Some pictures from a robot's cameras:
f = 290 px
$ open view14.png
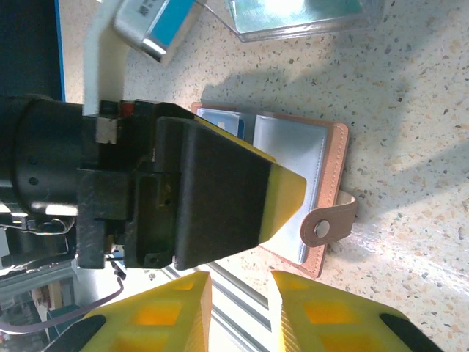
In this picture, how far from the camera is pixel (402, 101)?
approx. 15.0 centimeters
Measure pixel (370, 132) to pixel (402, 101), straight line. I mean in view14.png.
approx. 2.2 centimeters
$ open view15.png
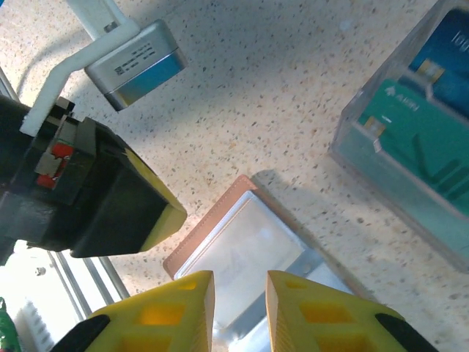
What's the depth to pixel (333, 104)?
approx. 20.0 centimeters
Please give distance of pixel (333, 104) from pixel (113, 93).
approx. 14.4 centimeters
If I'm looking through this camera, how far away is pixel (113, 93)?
approx. 12.9 centimeters
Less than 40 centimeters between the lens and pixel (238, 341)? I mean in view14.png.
yes
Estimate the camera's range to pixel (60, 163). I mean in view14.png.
approx. 11.7 centimeters
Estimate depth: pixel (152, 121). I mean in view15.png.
approx. 27.0 centimeters
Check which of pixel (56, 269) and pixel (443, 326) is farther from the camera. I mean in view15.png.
pixel (56, 269)
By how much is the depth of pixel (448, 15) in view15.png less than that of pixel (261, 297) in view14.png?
11.8 centimeters
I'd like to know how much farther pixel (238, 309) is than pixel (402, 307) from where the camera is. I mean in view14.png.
approx. 10.7 centimeters
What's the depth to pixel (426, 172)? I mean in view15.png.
approx. 14.7 centimeters
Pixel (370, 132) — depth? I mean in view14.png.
approx. 16.4 centimeters
